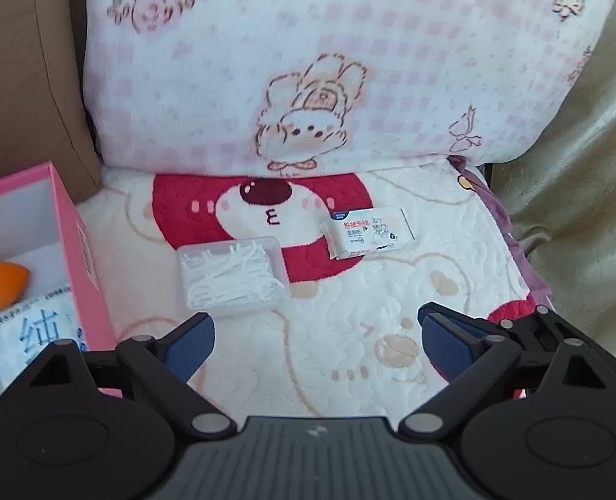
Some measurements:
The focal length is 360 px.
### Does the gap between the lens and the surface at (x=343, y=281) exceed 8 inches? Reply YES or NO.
YES

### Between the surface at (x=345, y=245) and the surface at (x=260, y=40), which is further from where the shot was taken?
surface at (x=345, y=245)

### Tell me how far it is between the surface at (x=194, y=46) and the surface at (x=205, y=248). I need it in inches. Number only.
6.4

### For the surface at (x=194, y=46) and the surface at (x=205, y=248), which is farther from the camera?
surface at (x=205, y=248)

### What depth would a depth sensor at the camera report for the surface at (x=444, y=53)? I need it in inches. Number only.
12.0

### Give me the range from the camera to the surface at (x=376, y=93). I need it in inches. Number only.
12.7

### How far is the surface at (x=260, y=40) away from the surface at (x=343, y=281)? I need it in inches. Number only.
9.0

